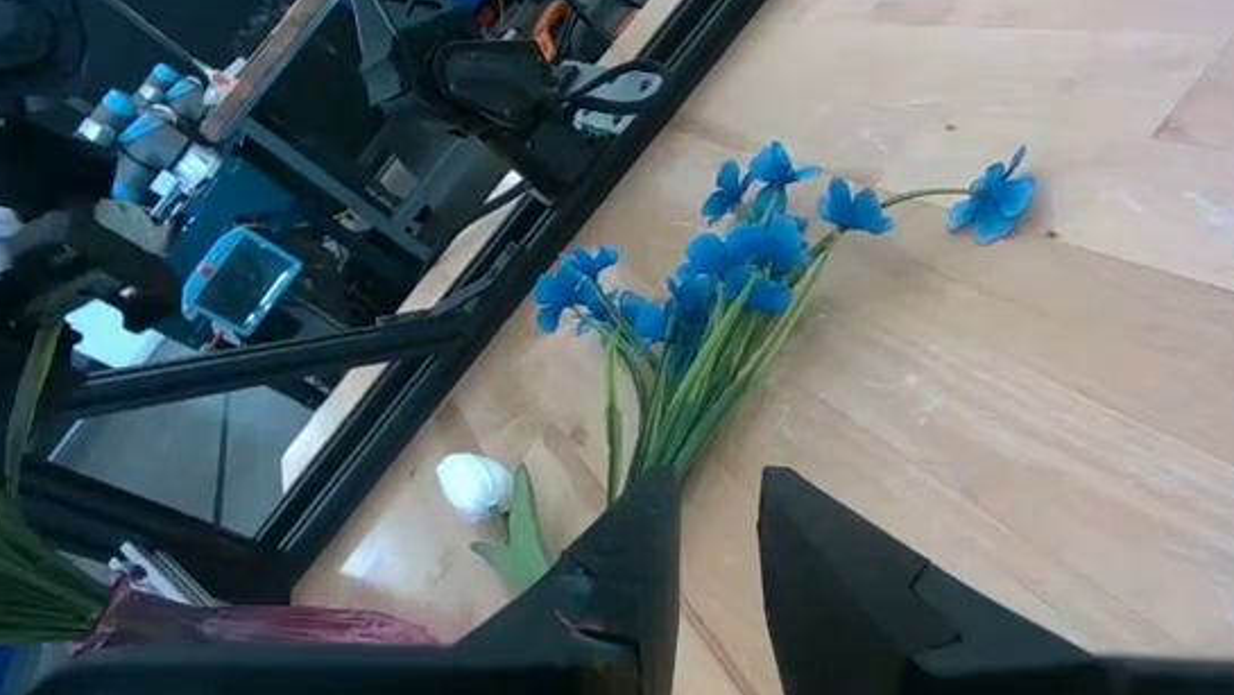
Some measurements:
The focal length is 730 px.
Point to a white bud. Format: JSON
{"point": [474, 487]}

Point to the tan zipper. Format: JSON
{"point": null}

